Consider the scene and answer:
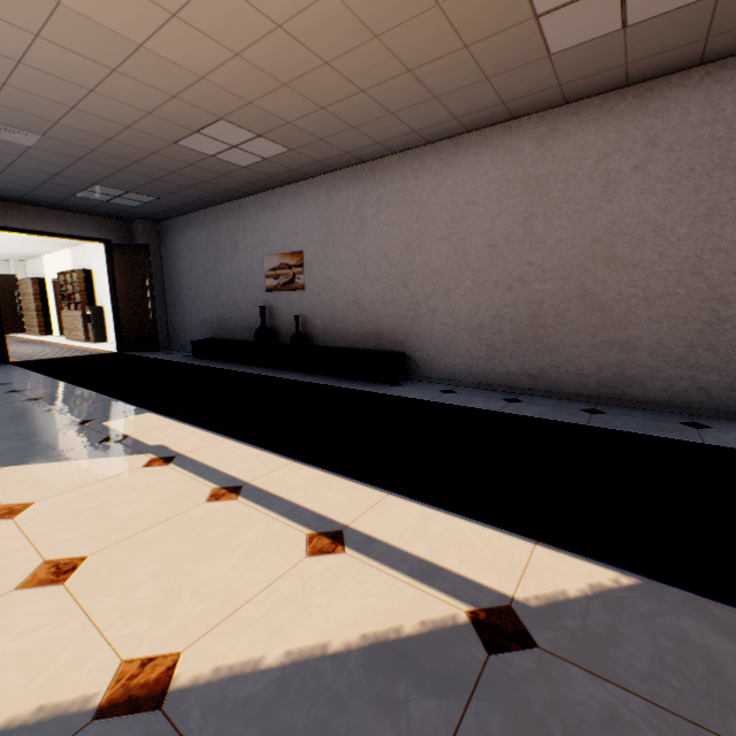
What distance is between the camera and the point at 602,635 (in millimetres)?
1150

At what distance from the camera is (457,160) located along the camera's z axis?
440 centimetres

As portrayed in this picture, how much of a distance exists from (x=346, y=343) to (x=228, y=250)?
339cm

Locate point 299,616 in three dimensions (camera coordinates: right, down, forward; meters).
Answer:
(-0.23, 0.83, 1.23)

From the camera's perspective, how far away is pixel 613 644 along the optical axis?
3.67 ft

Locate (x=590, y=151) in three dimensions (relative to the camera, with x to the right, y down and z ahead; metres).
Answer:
(2.20, -2.14, 3.63)

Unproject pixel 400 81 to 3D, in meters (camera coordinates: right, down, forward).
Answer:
(0.29, -2.56, 3.29)

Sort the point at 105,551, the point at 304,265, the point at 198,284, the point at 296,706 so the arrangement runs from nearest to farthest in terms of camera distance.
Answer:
the point at 296,706
the point at 105,551
the point at 304,265
the point at 198,284

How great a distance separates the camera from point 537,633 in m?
1.16

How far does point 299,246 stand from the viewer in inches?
240

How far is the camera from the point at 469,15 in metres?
2.55

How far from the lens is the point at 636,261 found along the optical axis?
354cm

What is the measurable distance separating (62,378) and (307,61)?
17.5ft

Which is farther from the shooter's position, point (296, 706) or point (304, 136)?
point (304, 136)

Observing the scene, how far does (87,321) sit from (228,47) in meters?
11.3

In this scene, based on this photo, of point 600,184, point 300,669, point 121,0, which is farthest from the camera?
point 600,184

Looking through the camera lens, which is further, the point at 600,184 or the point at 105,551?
the point at 600,184

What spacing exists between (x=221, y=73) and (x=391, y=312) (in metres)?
3.13

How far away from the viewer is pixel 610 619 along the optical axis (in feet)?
3.97

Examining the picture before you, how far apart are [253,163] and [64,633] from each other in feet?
18.0

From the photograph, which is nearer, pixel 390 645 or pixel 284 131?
pixel 390 645

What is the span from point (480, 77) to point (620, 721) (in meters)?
4.17

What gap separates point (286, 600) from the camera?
1295 millimetres
